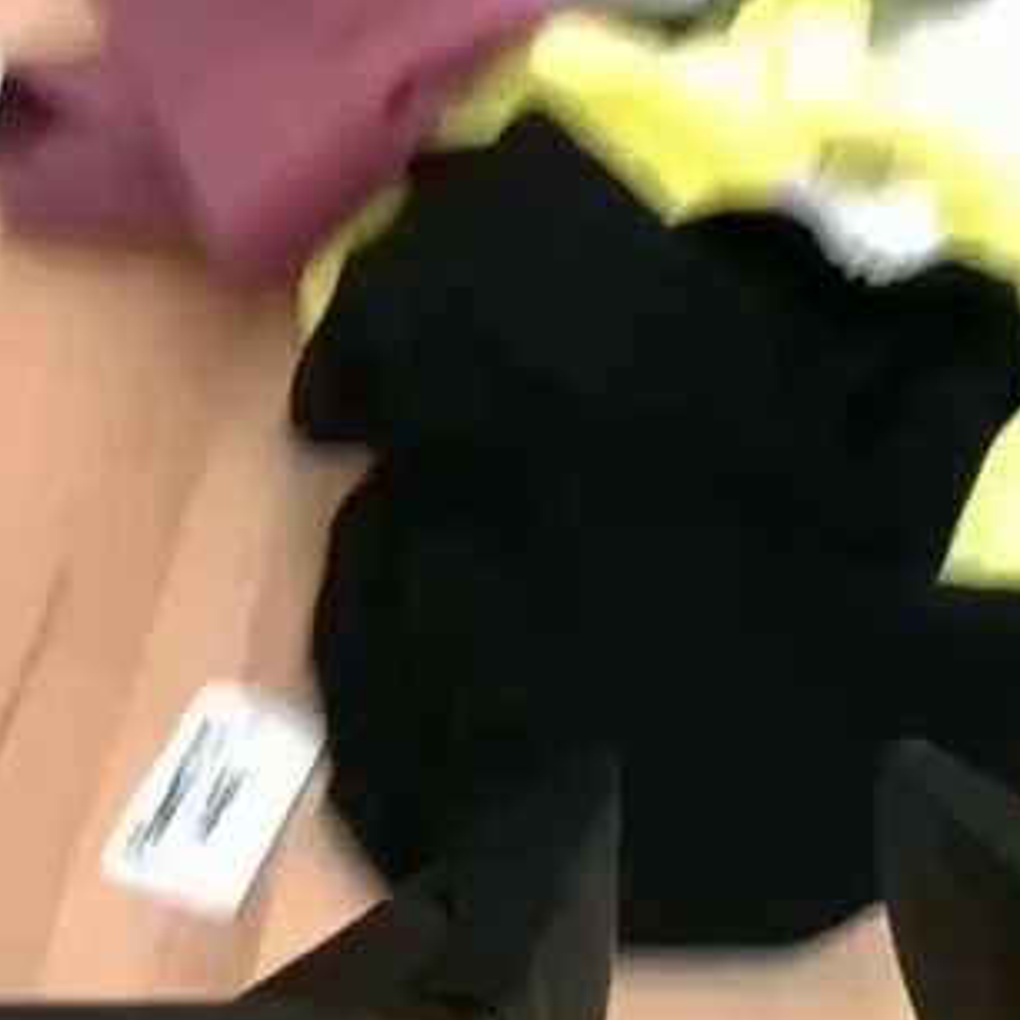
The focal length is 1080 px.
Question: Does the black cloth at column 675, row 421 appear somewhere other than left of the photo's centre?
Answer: yes

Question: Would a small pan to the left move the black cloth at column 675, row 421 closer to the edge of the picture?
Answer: yes

